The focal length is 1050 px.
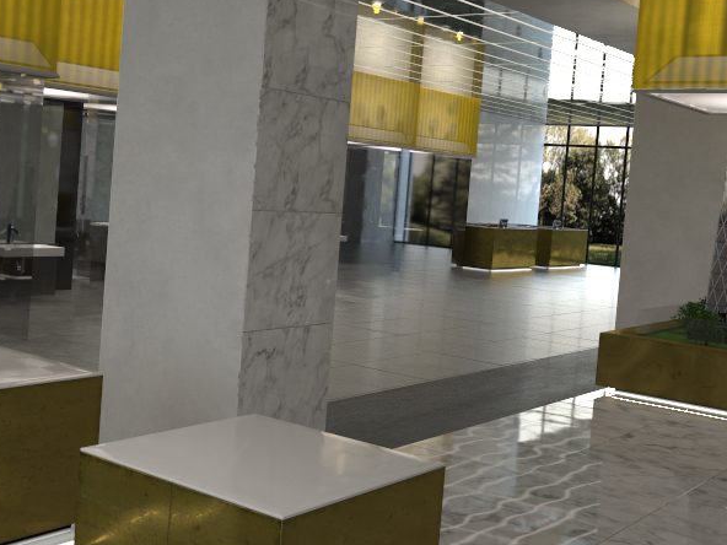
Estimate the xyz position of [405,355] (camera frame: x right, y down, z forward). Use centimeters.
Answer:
(60, 130, 1725)

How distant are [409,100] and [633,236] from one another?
13.2 metres

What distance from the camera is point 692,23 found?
1465 cm

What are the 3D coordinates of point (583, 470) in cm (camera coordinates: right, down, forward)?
(205, 192, 1113)

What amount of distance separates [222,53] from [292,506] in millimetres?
4820

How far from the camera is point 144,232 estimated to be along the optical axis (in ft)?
30.0

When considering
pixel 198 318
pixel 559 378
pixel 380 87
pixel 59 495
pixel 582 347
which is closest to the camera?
pixel 59 495

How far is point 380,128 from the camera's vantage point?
104 ft

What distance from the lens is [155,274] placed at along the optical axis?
9079 millimetres

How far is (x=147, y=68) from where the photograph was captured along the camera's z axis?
9063 mm

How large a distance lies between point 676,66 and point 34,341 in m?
9.44

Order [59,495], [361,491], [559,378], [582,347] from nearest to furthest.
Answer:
[361,491]
[59,495]
[559,378]
[582,347]

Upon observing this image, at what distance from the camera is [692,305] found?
55.3 feet

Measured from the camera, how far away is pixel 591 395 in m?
15.4

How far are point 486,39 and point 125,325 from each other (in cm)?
1563

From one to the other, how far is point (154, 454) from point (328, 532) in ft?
3.28

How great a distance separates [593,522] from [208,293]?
3663 millimetres

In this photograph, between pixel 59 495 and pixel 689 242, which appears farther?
pixel 689 242

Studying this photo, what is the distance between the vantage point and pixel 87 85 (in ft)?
56.1

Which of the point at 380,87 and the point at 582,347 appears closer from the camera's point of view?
the point at 582,347

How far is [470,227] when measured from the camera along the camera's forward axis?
38768mm

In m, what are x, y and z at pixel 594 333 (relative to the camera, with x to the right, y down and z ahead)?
(4.47, 1.19, 22.83)

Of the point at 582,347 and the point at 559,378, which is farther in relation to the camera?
the point at 582,347
